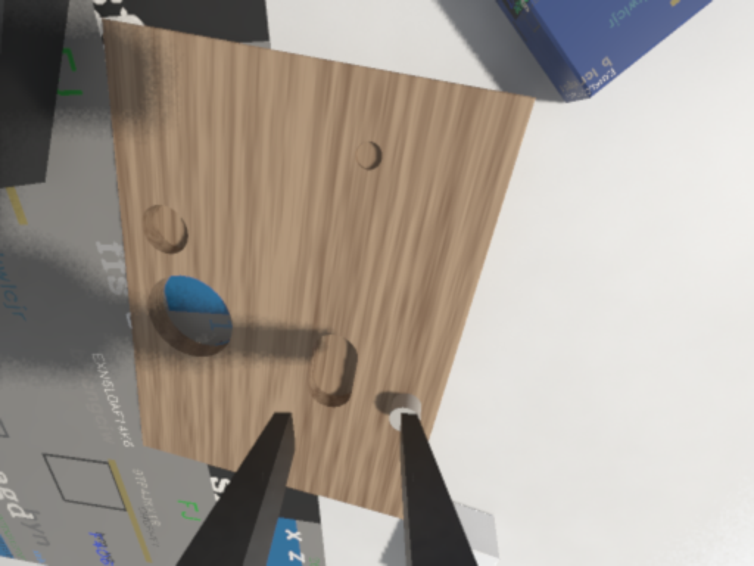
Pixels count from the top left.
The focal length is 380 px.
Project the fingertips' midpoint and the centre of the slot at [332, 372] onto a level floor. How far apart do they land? about 22mm
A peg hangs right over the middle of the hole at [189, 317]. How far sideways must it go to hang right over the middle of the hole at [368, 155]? about 106mm
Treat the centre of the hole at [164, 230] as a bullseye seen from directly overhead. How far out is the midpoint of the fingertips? about 97mm
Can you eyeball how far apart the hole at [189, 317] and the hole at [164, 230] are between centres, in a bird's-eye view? about 40mm
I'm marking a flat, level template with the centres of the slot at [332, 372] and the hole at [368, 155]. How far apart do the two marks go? about 92mm
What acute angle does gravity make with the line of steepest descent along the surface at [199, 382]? about 90°
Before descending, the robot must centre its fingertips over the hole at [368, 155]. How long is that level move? about 77mm
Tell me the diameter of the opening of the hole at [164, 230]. about 20mm
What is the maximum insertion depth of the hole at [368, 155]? about 3mm
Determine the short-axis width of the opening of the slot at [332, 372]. about 20mm
